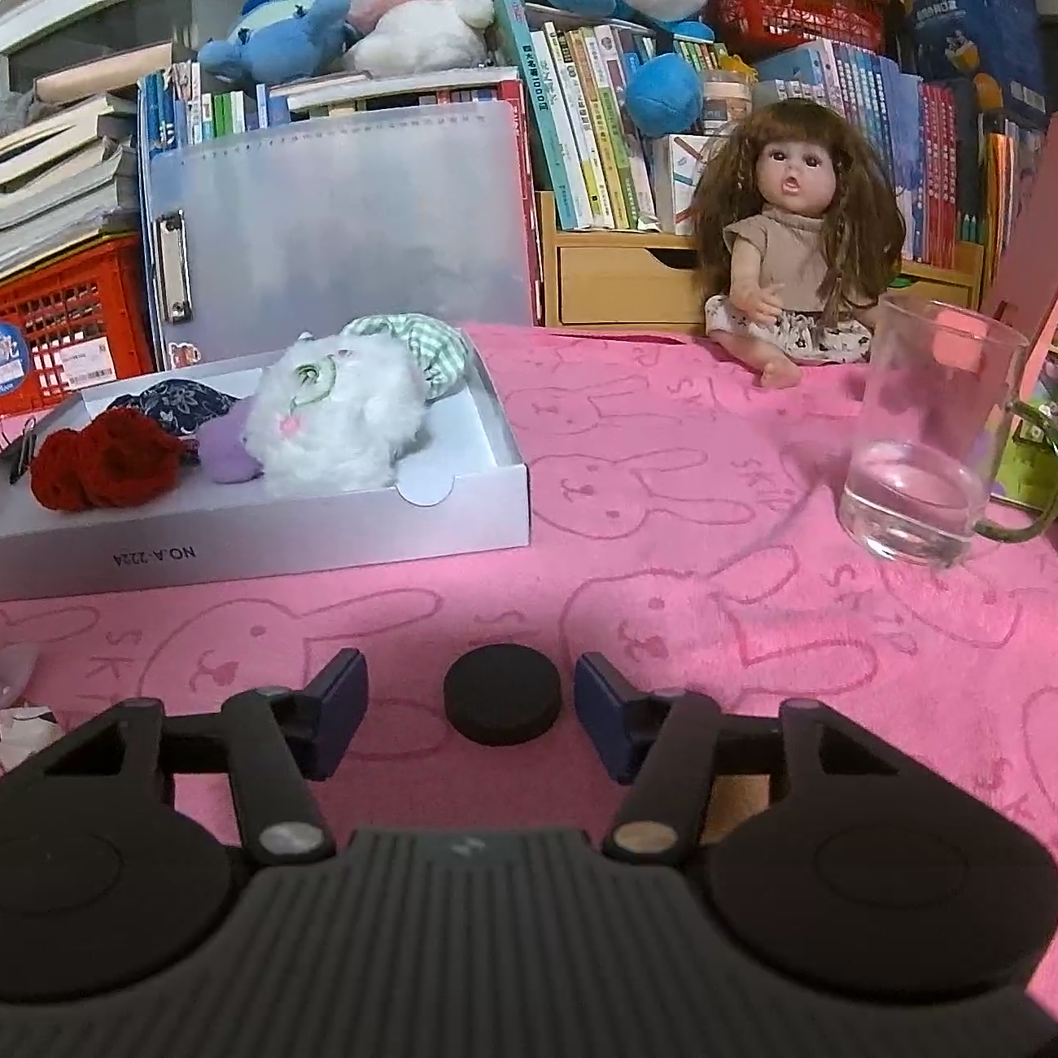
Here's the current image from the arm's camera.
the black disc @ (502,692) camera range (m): 0.164
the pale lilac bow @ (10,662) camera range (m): 0.176
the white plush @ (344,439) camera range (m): 0.252
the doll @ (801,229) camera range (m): 0.392
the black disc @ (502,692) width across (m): 0.033
